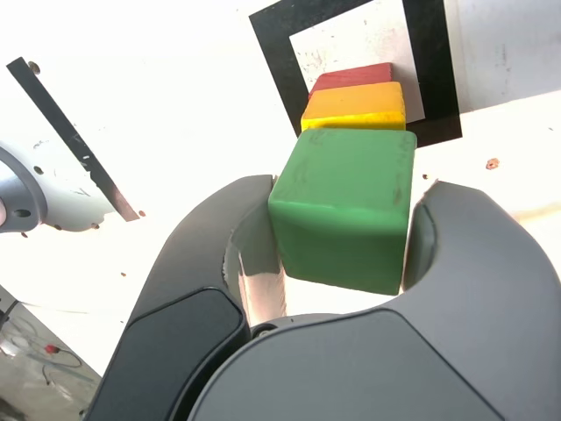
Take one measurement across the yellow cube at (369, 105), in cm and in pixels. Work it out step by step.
True size ≈ 3.9 cm
Edge pixels: (306, 107), (404, 105)
Apparent size = √((404 - 306)² + (107 - 105)²) = 98 px
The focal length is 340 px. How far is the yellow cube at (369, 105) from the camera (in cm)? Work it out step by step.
Depth = focal length · true size / apparent size = 340 · 3.9 / 98 = 13.5 cm
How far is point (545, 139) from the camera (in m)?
0.193
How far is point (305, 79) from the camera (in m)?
0.206
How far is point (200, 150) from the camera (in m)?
0.254
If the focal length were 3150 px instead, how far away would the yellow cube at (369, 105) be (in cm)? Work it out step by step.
Depth = focal length · true size / apparent size = 3150 · 3.9 / 98 = 125.4 cm
